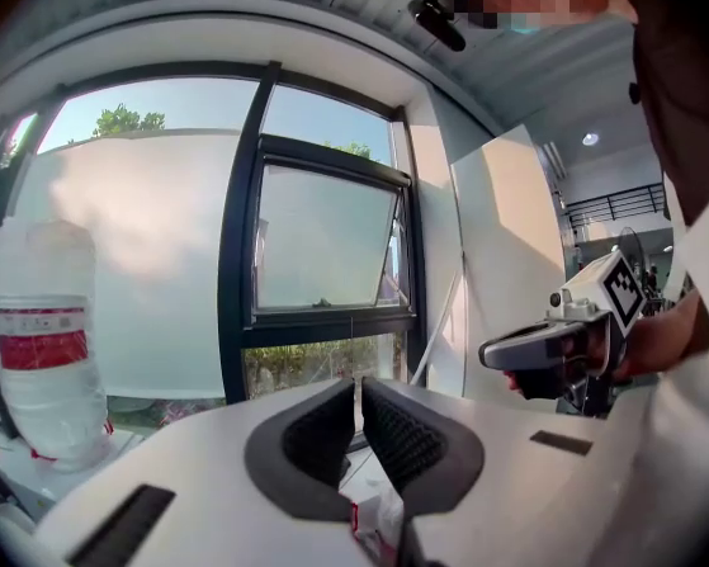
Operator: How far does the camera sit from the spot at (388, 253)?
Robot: 1216 mm
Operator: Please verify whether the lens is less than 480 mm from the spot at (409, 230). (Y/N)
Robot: N
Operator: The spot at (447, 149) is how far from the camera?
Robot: 880 mm
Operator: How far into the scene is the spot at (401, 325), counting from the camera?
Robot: 990 mm
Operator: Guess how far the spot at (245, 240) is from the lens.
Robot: 680 mm
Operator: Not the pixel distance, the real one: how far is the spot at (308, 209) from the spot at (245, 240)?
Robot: 402 mm
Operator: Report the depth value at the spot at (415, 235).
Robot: 1059 mm
